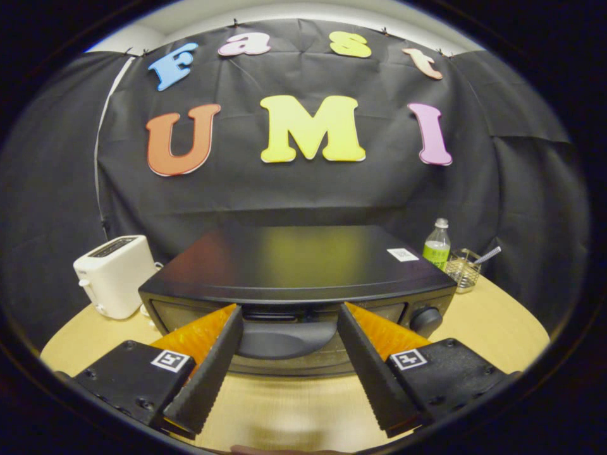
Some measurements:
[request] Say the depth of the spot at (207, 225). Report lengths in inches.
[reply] 24.6 in
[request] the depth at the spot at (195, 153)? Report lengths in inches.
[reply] 23.6 in
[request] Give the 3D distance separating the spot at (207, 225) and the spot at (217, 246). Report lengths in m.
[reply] 0.418 m
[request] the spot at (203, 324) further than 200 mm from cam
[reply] no
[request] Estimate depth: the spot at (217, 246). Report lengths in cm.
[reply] 25.8 cm
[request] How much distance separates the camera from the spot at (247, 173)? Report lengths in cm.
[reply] 61.8 cm
